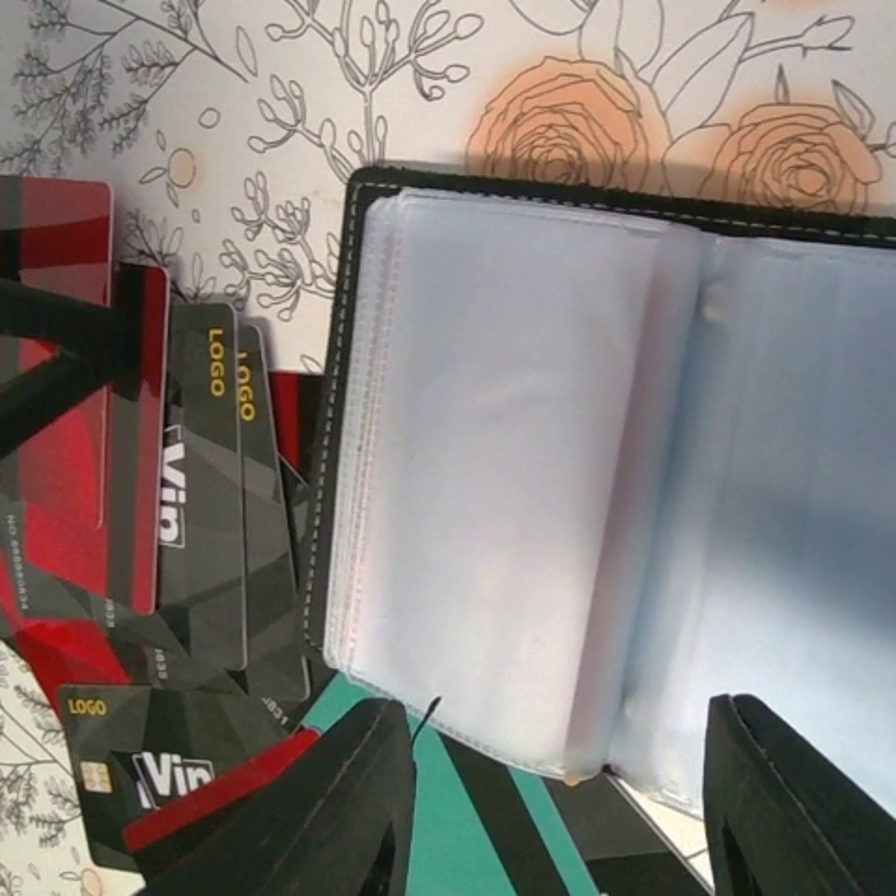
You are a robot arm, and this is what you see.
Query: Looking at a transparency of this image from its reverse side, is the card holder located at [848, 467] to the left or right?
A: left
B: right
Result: A
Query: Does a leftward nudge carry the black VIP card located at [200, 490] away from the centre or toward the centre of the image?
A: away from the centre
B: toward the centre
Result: A
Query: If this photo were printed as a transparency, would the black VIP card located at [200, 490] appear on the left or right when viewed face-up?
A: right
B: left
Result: B
